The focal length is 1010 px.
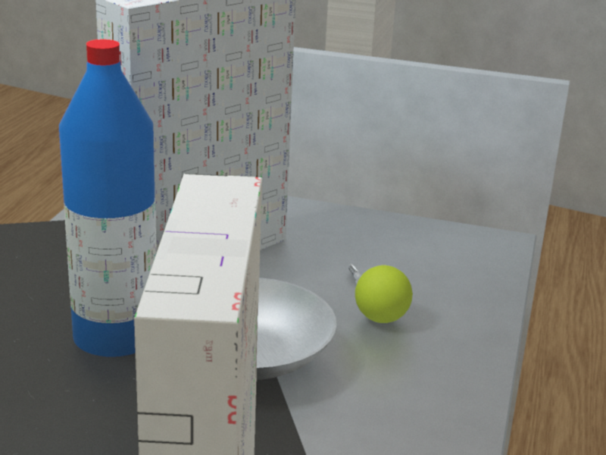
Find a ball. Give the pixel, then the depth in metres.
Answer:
(383, 293), 1.061 metres

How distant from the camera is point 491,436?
3.045 ft

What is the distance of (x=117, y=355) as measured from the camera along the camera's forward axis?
3.334ft

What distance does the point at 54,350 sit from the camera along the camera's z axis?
102.1 centimetres

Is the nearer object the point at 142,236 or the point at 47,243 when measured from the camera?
the point at 142,236

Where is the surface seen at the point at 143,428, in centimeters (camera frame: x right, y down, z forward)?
(-8.9, 11.2, 56.1)

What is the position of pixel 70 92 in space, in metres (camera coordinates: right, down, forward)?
(-0.944, -0.547, 4.085)

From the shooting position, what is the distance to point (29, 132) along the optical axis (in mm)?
3748

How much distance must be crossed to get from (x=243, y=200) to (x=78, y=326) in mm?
414

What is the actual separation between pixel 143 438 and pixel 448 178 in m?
0.957

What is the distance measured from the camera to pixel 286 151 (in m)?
1.209

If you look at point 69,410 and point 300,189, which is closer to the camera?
point 69,410

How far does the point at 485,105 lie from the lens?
139.2 cm

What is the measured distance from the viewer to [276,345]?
1.041 m

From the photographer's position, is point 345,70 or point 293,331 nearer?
point 293,331

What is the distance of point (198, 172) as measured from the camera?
111.9 cm

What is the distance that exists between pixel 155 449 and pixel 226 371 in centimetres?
6.7

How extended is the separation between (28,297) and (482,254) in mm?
550
